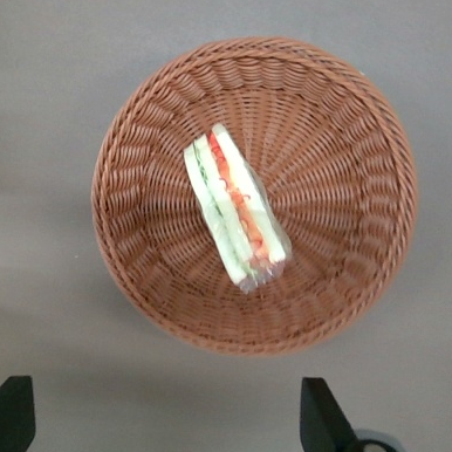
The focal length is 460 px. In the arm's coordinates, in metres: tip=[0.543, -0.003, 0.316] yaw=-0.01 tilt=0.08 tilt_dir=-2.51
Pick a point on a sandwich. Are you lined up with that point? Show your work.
Sandwich: pixel (232, 210)
Going straight down, the gripper lands at: (211, 222)
Offset right in the image ≈ 0.023 m
Offset up in the image ≈ 0.028 m
Image right, in the arm's axes = (cos(yaw), sin(yaw)) = (cos(-0.01), sin(-0.01)) = (1.000, -0.010)
Image up, in the arm's axes = (-sin(yaw), cos(yaw)) = (0.010, 1.000)
Move = offset right · image right + offset up · image up = 0.023 · (1.000, -0.010) + 0.028 · (0.010, 1.000) = (0.023, 0.028) m
Goal = tip + move = (0.543, -0.003) + (0.023, 0.028) = (0.566, 0.025) m
Length of the move = √(0.023² + 0.028²) = 0.036 m
Lined up (within 0.02 m)? 0.036 ≥ 0.02, so no
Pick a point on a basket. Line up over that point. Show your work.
Basket: pixel (348, 267)
Going straight down, the gripper lands at: (211, 222)
Offset right in the image ≈ 0.137 m
Offset up in the image ≈ -0.042 m
Image right, in the arm's axes = (cos(yaw), sin(yaw)) = (cos(-0.01), sin(-0.01)) = (1.000, -0.010)
Image up, in the arm's axes = (-sin(yaw), cos(yaw)) = (0.010, 1.000)
Move = offset right · image right + offset up · image up = 0.137 · (1.000, -0.010) + (-0.042) · (0.010, 1.000) = (0.137, -0.043) m
Goal = tip + move = (0.543, -0.003) + (0.137, -0.043) = (0.680, -0.046) m
Length of the move = √(0.137² + (-0.043)²) = 0.144 m
Lined up already (within 0.02 m)? 0.144 ≥ 0.02, so no
